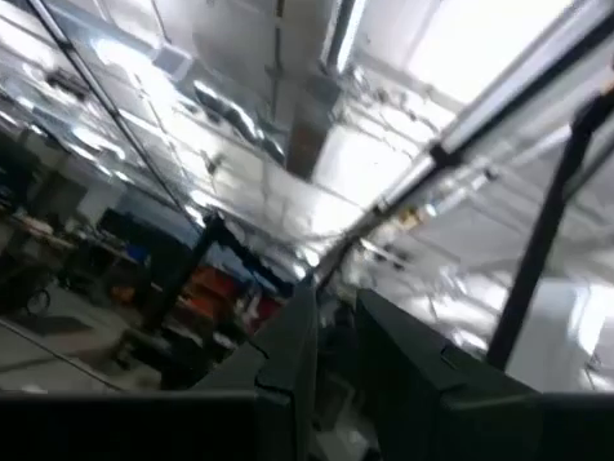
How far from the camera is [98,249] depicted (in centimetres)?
518.4

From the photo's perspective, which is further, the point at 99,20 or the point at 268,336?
the point at 99,20

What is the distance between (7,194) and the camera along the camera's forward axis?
13.104 ft

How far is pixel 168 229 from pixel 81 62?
2274 millimetres

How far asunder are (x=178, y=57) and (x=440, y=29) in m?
1.882

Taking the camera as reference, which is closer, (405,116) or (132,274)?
(405,116)

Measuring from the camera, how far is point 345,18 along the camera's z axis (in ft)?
6.719

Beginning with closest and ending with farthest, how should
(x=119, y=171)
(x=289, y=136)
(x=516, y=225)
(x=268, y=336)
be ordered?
(x=268, y=336) < (x=516, y=225) < (x=289, y=136) < (x=119, y=171)

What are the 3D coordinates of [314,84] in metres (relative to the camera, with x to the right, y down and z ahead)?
(0.043, -0.916, 2.631)

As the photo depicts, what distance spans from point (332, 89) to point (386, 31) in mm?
604

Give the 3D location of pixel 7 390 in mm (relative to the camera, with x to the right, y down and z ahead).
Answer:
(-1998, 1065, 2702)

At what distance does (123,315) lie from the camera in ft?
17.536

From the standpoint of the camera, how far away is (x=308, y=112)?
9.623 feet

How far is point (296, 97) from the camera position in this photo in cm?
283.2

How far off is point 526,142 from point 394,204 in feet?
3.757

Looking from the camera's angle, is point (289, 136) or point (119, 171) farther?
point (119, 171)

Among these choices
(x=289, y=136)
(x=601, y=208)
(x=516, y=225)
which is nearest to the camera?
(x=601, y=208)

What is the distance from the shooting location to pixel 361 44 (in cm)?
217.3

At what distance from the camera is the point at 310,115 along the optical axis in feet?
9.705

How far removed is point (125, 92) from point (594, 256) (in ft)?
13.455

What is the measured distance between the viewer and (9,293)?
4.138 meters

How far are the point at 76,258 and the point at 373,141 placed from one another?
4.096 metres

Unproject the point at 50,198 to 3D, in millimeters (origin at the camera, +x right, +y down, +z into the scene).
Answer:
(-3046, -384, 4874)
